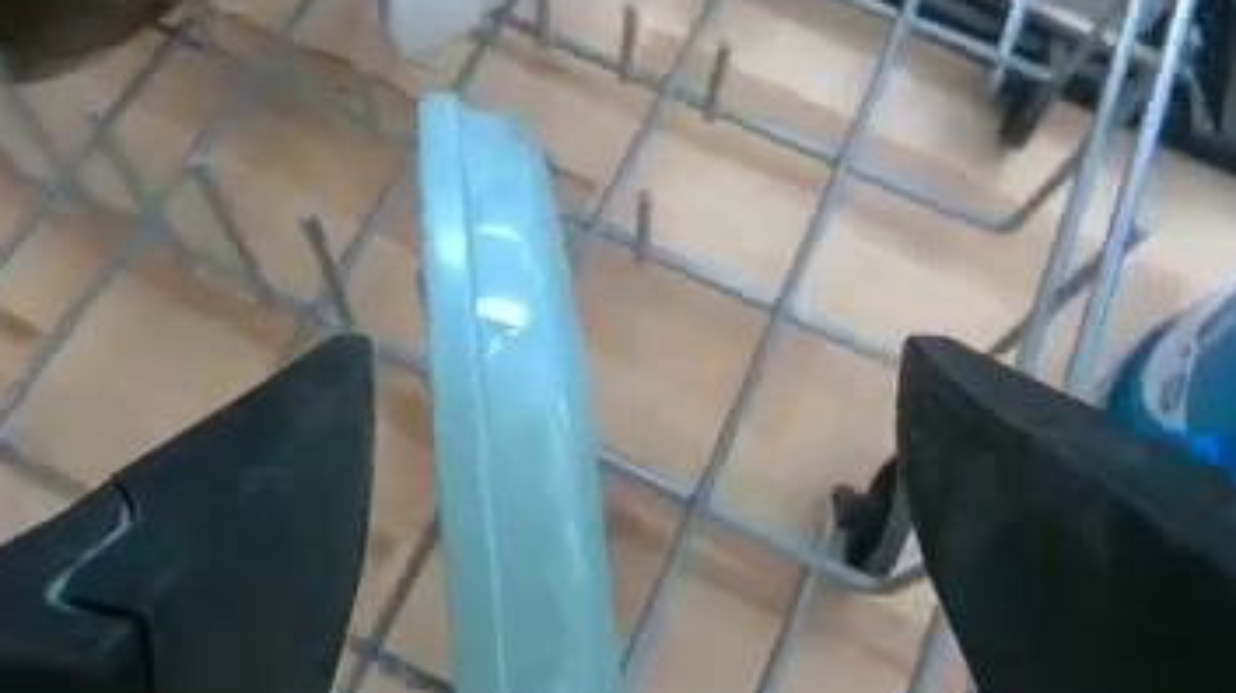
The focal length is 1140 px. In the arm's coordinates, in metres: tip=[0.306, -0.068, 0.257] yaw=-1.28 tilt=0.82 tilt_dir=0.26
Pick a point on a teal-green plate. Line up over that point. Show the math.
Teal-green plate: pixel (523, 495)
Spot straight below the gripper: (579, 639)
Error right in the picture ~ -0.015 m
Error up in the picture ~ -0.001 m
Picture right, in the arm's axes = (cos(yaw), sin(yaw)) = (cos(-1.28), sin(-1.28)) = (0.287, -0.958)
Picture up, in the arm's axes = (-sin(yaw), cos(yaw)) = (0.958, 0.287)
Move = error right * picture right + error up * picture up = -0.015 * (0.287, -0.958) + (-0.001) * (0.958, 0.287) = (-0.005, 0.014) m
Goal = tip + move = (0.306, -0.068) + (-0.005, 0.014) = (0.301, -0.054) m
Length of the move = sqrt((-0.005)**2 + 0.014**2) = 0.015 m
Lined up before the move (within 0.02 m)? 0.015 < 0.02, so yes
